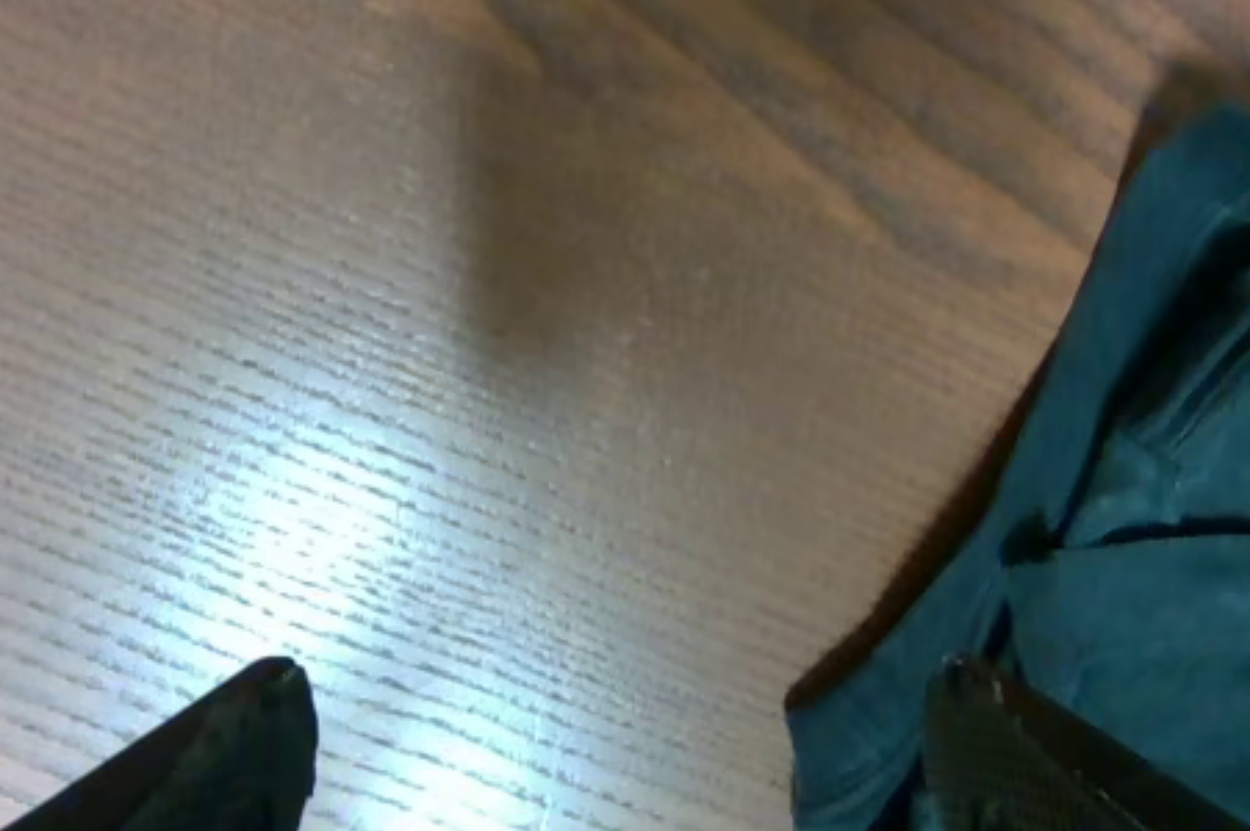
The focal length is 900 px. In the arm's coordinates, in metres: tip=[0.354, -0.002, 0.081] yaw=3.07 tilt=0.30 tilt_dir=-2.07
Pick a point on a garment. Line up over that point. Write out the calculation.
Garment: at (1220, 574)
Going straight down, the gripper lands at: (558, 466)
Gap right in the image ≈ 0.154 m
Gap up in the image ≈ -0.030 m
Image right, in the arm's axes = (cos(yaw), sin(yaw)) = (cos(3.07), sin(3.07)) = (-0.997, 0.072)
Image up, in the arm's axes = (-sin(yaw), cos(yaw)) = (-0.072, -0.997)
Move = gap right × image right + gap up × image up = 0.154 × (-0.997, 0.072) + (-0.030) × (-0.072, -0.997) = (-0.151, 0.041) m
New position = tip + move = (0.354, -0.002) + (-0.151, 0.041) = (0.203, 0.039) m
Length of the move = √((-0.151)² + 0.041²) = 0.156 m
Already lined up (within 0.02 m)? 0.156 ≥ 0.02, so no
